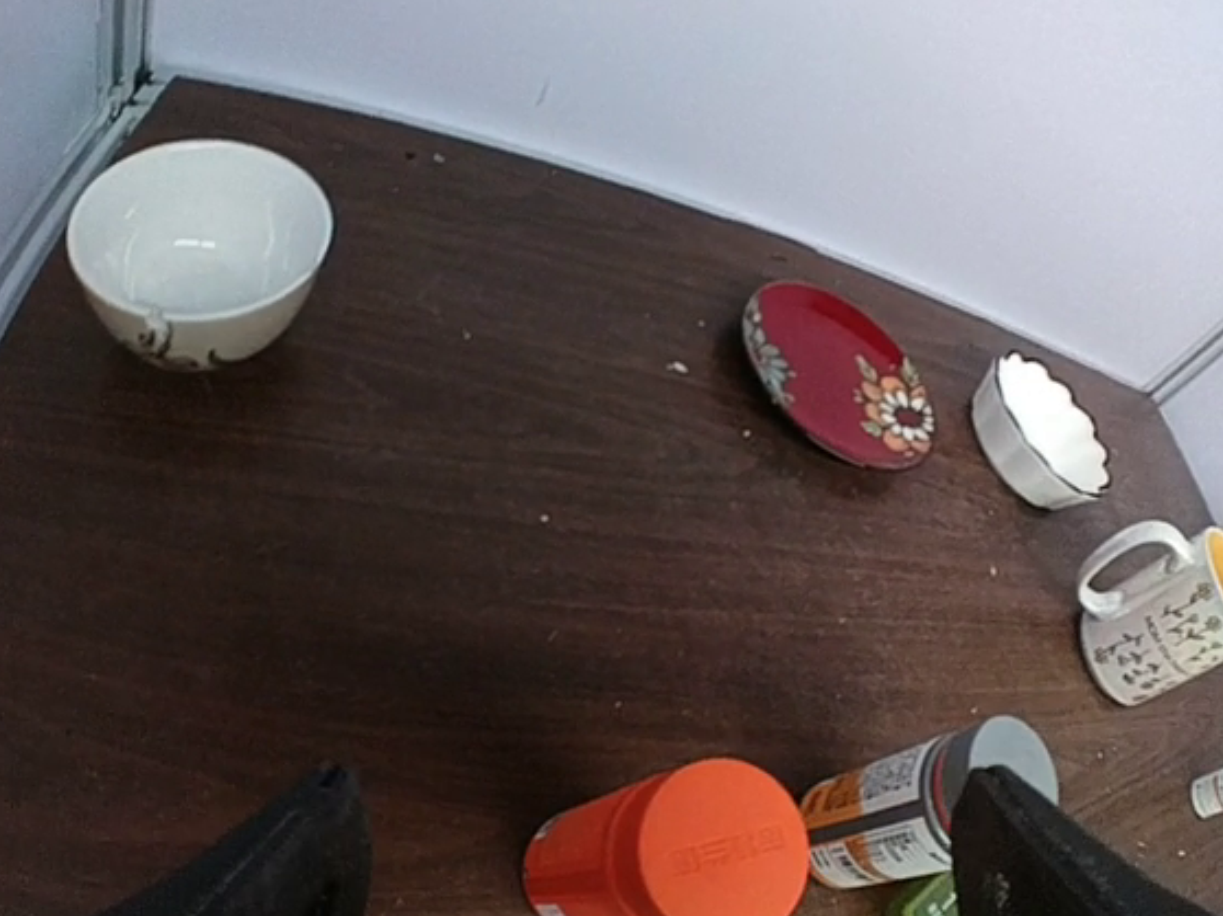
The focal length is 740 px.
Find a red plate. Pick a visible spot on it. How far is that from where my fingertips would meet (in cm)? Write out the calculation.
Where the fingertips would meet: pixel (663, 818), depth ≈ 9.3 cm
Red plate: pixel (823, 358), depth ≈ 49.3 cm
Forward = object depth − fingertip depth = 49.3 − 9.3 = 40.0 cm
Right of the fingertips ≈ 11.3 cm
Down from the fingertips ≈ -10.6 cm
Distance = √(forward² + right² + down²) = √(40.0² + 11.3² + (-10.6)²) = 42.9 cm
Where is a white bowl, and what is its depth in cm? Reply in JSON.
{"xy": [200, 237], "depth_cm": 29.7}
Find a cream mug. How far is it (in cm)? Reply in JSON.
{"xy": [1184, 616], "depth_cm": 38.1}
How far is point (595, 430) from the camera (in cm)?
37.6
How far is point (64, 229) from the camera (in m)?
0.290
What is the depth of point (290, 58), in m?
0.428
